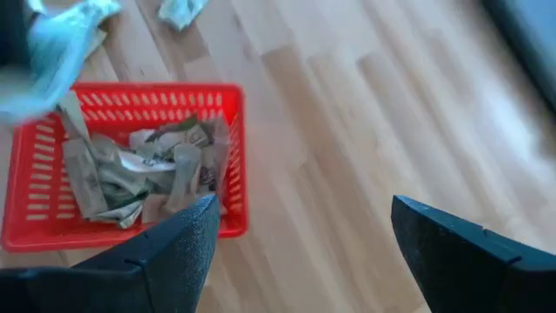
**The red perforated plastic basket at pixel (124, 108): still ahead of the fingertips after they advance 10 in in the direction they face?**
Nope

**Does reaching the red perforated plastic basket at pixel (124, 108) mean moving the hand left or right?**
left

